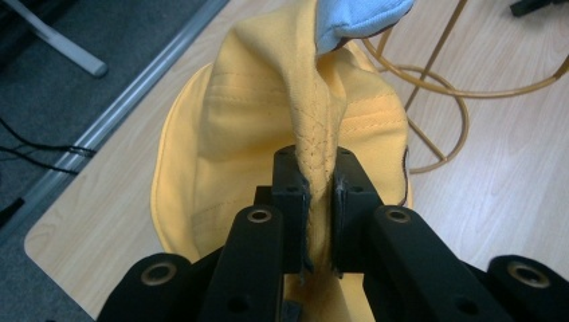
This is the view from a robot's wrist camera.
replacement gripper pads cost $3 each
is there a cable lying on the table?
Yes, a coiled one

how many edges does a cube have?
A cube has 12 edges.

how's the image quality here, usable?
Usable, a bit soft and slightly dim

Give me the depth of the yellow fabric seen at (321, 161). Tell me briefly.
About 9.0cm from the camera.

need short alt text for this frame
Black robot gripper pinching yellow fabric on a table

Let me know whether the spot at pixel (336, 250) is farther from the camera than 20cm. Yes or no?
No

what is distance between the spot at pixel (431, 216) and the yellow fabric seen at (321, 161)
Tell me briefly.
Roughly 30.3cm in a straight line.

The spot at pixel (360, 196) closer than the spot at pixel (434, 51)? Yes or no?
Yes

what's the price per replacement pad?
$3

